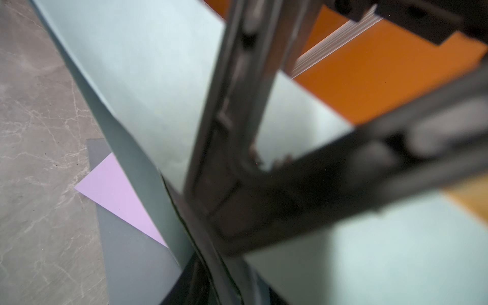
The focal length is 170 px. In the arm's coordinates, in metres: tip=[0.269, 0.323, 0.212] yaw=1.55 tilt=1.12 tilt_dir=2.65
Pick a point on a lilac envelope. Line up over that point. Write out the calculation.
Lilac envelope: at (105, 185)
Spot straight below the gripper: (136, 241)
Error right in the image: about -0.053 m
Error up in the image: about 0.056 m
Image right, in the arm's axes = (cos(yaw), sin(yaw)) = (cos(1.55), sin(1.55)) = (0.021, 1.000)
Image up, in the arm's axes = (-sin(yaw), cos(yaw)) = (-1.000, 0.021)
Move = error right * image right + error up * image up = -0.053 * (0.021, 1.000) + 0.056 * (-1.000, 0.021) = (-0.057, -0.052) m
Target = tip + move = (0.269, 0.323) + (-0.057, -0.052) = (0.212, 0.271) m
Length of the move = sqrt((-0.057)^2 + (-0.052)^2) = 0.077 m
Lined up to begin with (within 0.02 m)? 0.077 >= 0.02, so no
